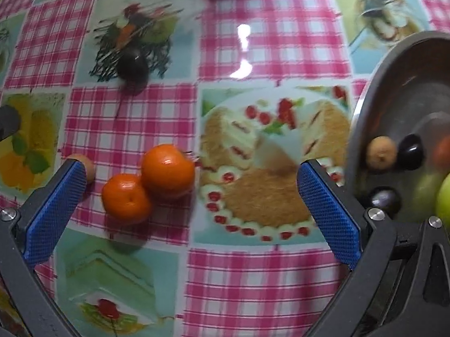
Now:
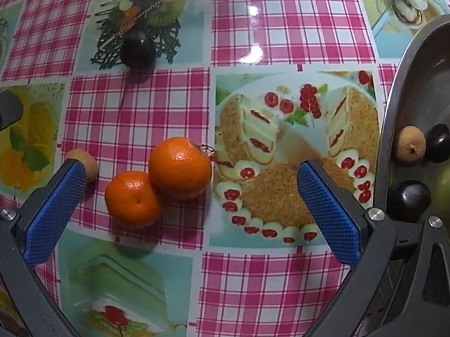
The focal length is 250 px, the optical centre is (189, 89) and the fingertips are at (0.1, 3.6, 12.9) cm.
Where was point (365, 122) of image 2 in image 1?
[338, 133]
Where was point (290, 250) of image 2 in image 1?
[268, 248]
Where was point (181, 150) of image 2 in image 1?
[168, 155]
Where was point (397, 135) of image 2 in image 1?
[368, 144]
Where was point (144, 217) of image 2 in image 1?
[135, 215]
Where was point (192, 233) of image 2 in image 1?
[179, 231]
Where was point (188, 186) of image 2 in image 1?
[174, 186]
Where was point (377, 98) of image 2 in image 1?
[350, 111]
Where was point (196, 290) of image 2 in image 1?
[183, 284]
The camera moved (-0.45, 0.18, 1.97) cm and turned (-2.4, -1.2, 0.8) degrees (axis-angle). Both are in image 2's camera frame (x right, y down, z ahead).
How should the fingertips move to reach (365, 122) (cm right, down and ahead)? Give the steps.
Same point in image 1: (338, 133)
Lens distortion: too large to triangulate
Depth ≈ 13.1 cm
Right of the camera ≈ 11.3 cm
Down from the camera ≈ 2.1 cm
Offset = (right, down, depth) − fingertips = (11.3, 2.1, 13.1) − (0.1, 3.6, 12.9) = (11.2, -1.5, 0.2) cm
Between the fingers? no
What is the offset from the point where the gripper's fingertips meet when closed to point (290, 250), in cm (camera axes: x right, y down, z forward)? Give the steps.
Same point in image 1: (268, 248)
Lens distortion: too large to triangulate
Depth ≈ 12.0 cm
Right of the camera ≈ 6.2 cm
Down from the camera ≈ 9.8 cm
Offset = (right, down, depth) − fingertips = (6.2, 9.8, 12.0) − (0.1, 3.6, 12.9) = (6.1, 6.2, -0.9) cm
Between the fingers? no
